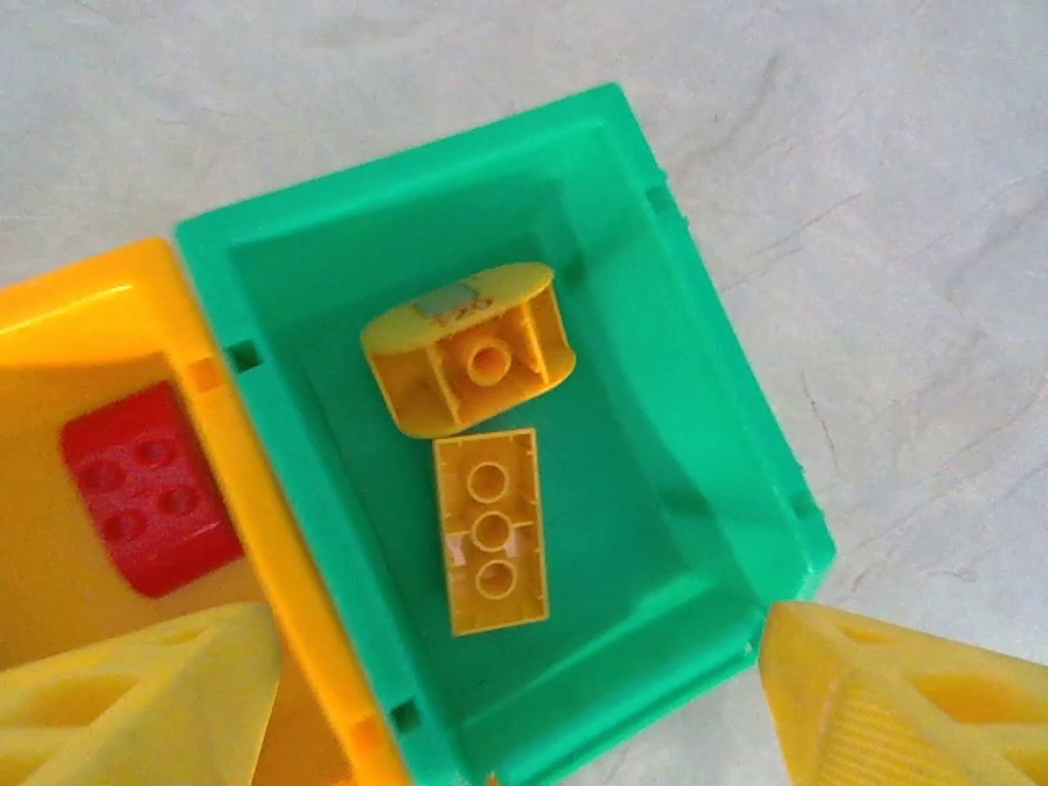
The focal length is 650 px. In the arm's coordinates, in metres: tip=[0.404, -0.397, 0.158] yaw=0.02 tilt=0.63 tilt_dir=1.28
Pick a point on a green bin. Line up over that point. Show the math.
Green bin: pixel (721, 493)
Going straight down, the gripper lands at: (440, 560)
Gap right in the image ≈ 0.082 m
Gap up in the image ≈ 0.019 m
Image right, in the arm's axes = (cos(yaw), sin(yaw)) = (cos(0.02), sin(0.02)) = (1.000, 0.020)
Image up, in the arm's axes = (-sin(yaw), cos(yaw)) = (-0.020, 1.000)
Move = gap right × image right + gap up × image up = 0.082 × (1.000, 0.020) + 0.019 × (-0.020, 1.000) = (0.082, 0.021) m
New position = tip + move = (0.404, -0.397) + (0.082, 0.021) = (0.486, -0.376) m
Length of the move = √(0.082² + 0.021²) = 0.085 m
Lined up already (within 0.02 m)? 0.085 ≥ 0.02, so no
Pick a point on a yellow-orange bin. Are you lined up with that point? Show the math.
Yellow-orange bin: pixel (248, 475)
Going straight down, the gripper lands at: (440, 560)
Gap right in the image ≈ -0.049 m
Gap up in the image ≈ 0.025 m
Image right, in the arm's axes = (cos(yaw), sin(yaw)) = (cos(0.02), sin(0.02)) = (1.000, 0.020)
Image up, in the arm's axes = (-sin(yaw), cos(yaw)) = (-0.020, 1.000)
Move = gap right × image right + gap up × image up = -0.049 × (1.000, 0.020) + 0.025 × (-0.020, 1.000) = (-0.050, 0.024) m
New position = tip + move = (0.404, -0.397) + (-0.050, 0.024) = (0.354, -0.373) m
Length of the move = √((-0.050)² + 0.024²) = 0.055 m
Lined up (within 0.02 m)? 0.055 ≥ 0.02, so no
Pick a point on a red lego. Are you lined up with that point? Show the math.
Red lego: pixel (144, 493)
Going straight down, the gripper lands at: (440, 560)
Gap right in the image ≈ -0.088 m
Gap up in the image ≈ 0.021 m
Image right, in the arm's axes = (cos(yaw), sin(yaw)) = (cos(0.02), sin(0.02)) = (1.000, 0.020)
Image up, in the arm's axes = (-sin(yaw), cos(yaw)) = (-0.020, 1.000)
Move = gap right × image right + gap up × image up = -0.088 × (1.000, 0.020) + 0.021 × (-0.020, 1.000) = (-0.088, 0.019) m
New position = tip + move = (0.404, -0.397) + (-0.088, 0.019) = (0.316, -0.378) m
Length of the move = √((-0.088)² + 0.019²) = 0.090 m
Lined up (within 0.02 m)? 0.090 ≥ 0.02, so no
